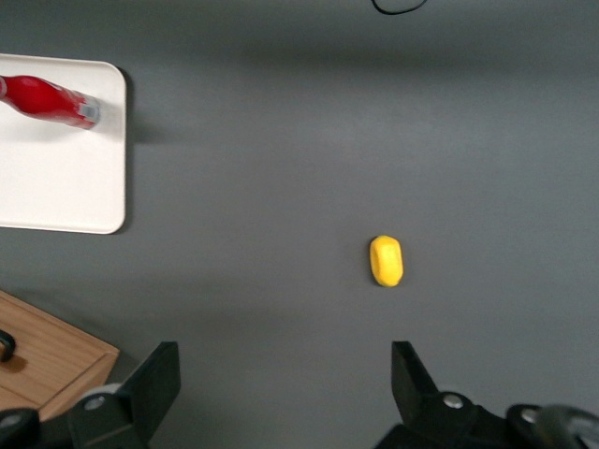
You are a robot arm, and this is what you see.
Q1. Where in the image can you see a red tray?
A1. can't see any red tray

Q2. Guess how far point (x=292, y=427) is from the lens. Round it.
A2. 64 cm

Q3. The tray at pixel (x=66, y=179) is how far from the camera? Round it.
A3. 58 cm

